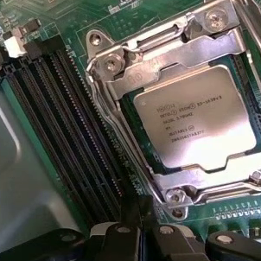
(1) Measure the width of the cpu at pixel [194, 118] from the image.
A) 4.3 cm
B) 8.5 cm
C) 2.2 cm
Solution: A
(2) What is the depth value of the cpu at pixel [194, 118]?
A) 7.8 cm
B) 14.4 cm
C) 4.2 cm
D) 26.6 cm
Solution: B
